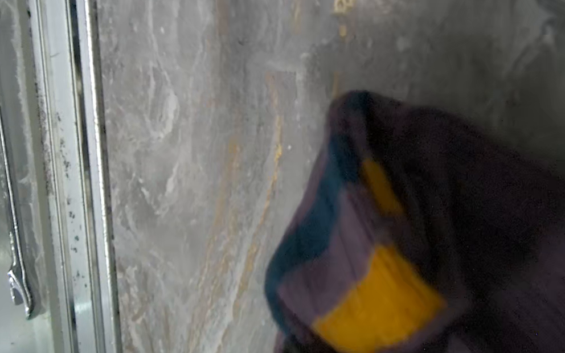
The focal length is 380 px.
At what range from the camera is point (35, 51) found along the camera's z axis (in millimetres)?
201

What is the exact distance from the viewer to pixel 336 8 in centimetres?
9.4

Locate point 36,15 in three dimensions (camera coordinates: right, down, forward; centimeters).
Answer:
(-12.0, -7.5, 19.4)

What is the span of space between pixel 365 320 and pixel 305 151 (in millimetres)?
53

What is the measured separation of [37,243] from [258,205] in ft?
0.543

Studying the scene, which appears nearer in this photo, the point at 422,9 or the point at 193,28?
the point at 422,9

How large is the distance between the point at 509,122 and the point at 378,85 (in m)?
0.030

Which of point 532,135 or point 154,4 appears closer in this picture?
point 532,135

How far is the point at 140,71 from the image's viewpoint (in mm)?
152

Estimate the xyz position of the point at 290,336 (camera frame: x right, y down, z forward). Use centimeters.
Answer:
(0.2, 3.1, 8.6)

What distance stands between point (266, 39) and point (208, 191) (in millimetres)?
56

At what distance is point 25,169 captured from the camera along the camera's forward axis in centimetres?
22.1

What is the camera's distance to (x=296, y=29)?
4.04 inches

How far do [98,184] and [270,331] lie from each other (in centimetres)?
10.6

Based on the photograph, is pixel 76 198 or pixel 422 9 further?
pixel 76 198

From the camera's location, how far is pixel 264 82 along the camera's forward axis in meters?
0.113

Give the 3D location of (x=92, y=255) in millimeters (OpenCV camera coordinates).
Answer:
(-92, 35, 205)

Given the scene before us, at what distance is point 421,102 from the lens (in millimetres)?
85

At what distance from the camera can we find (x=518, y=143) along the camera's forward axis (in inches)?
2.92

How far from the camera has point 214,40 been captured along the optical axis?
123mm

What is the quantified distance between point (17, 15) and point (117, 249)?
0.121 m

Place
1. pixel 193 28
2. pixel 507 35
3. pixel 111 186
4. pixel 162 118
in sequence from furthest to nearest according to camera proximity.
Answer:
pixel 111 186, pixel 162 118, pixel 193 28, pixel 507 35

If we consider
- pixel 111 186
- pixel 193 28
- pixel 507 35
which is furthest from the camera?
pixel 111 186
